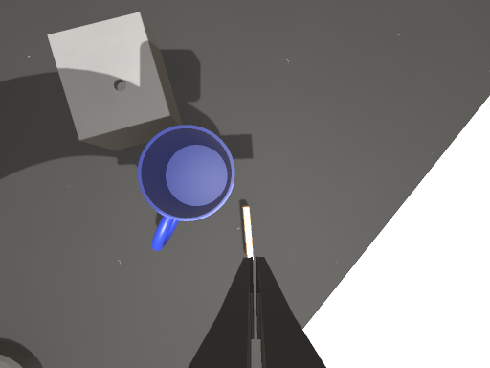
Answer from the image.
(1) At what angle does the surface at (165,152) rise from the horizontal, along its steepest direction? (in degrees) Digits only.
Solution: 86
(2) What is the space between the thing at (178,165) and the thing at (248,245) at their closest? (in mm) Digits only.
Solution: 21
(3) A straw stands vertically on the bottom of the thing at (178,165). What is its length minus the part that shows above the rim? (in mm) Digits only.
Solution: 64
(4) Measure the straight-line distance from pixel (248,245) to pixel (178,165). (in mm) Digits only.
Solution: 110
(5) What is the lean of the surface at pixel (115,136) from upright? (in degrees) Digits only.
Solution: 0
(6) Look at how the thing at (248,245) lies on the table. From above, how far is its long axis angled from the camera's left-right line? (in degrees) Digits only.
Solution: 85
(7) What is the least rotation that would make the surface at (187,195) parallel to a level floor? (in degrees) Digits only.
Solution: 0
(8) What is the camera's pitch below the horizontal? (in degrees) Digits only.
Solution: 87
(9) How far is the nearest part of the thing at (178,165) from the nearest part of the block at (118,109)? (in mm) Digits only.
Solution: 10
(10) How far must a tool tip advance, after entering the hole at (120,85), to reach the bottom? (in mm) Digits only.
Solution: 6
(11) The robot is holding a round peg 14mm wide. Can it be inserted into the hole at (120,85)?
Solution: no
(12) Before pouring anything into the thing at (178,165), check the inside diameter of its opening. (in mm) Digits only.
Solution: 72
